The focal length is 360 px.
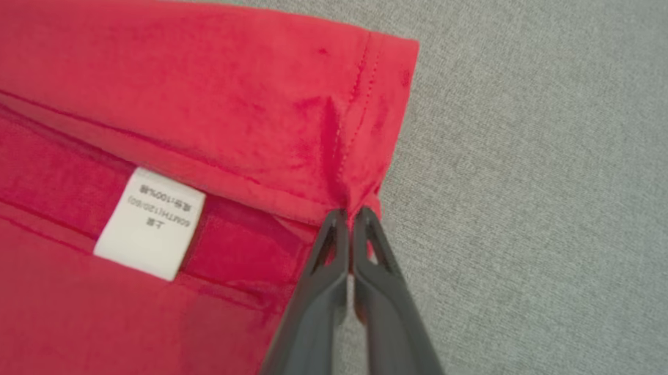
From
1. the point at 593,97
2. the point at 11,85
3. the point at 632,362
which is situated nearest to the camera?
the point at 11,85

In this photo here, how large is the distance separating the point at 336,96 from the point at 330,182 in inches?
1.16

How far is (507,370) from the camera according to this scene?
6.25 inches

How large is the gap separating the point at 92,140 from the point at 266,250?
0.069 m

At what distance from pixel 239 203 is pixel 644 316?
21.2 cm

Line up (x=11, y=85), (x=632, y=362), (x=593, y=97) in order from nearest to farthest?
(x=11, y=85) < (x=632, y=362) < (x=593, y=97)

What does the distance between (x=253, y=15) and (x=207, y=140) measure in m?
0.044

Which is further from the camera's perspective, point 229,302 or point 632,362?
point 632,362

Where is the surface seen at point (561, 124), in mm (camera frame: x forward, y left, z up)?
(187, -119, 33)

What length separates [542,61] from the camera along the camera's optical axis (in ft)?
0.630

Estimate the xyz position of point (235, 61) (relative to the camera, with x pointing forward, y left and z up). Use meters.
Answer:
(0.122, 0.033, 0.042)

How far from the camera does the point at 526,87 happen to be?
18.5 cm

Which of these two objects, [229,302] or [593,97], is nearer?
[229,302]

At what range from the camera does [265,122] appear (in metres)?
0.122

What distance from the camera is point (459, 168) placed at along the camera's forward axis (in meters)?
0.166

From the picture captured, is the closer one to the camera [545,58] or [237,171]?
[237,171]

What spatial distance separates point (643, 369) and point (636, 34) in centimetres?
20.0

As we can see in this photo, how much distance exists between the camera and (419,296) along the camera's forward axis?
0.501 feet

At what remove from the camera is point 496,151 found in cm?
17.3

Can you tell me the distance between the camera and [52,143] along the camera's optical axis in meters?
0.122

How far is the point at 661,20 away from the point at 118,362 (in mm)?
362

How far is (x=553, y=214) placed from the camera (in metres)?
0.176

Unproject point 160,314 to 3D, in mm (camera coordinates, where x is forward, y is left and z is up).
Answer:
(120, 58, -42)
